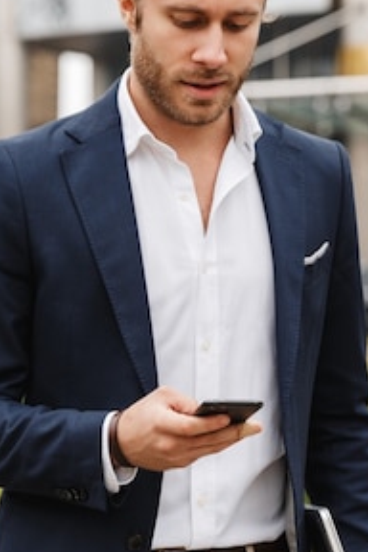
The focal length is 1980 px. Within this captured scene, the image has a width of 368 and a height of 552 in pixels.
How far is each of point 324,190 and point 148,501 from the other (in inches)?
21.2

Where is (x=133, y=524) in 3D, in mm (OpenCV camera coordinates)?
(-67, 327, 2602)

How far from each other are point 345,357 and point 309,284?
19 cm

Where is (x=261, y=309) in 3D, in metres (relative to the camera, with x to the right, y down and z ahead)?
(0.11, 0.05, 2.69)

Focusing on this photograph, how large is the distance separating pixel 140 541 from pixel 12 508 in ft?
0.68

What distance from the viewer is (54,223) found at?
2638 millimetres

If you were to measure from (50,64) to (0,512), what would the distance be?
1668 inches

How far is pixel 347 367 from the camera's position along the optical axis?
2904mm

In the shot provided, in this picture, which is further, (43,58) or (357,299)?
(43,58)

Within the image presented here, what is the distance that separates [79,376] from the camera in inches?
104

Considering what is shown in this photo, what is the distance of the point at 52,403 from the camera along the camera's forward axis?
2660mm

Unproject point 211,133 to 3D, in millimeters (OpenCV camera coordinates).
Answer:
(38, -197, 2746)

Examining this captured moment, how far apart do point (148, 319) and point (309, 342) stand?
27 cm

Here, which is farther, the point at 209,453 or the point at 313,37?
the point at 313,37

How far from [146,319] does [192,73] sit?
0.32 metres

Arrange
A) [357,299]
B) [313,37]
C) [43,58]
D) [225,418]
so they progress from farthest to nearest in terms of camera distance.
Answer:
[43,58] → [313,37] → [357,299] → [225,418]

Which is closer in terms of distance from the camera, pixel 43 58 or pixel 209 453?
pixel 209 453

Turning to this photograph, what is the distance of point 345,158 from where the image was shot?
9.48ft

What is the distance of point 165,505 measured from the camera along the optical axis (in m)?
2.65

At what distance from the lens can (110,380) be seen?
103 inches

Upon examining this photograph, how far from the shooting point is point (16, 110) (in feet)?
127

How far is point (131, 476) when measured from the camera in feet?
8.35

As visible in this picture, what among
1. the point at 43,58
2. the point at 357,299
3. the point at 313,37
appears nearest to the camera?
the point at 357,299
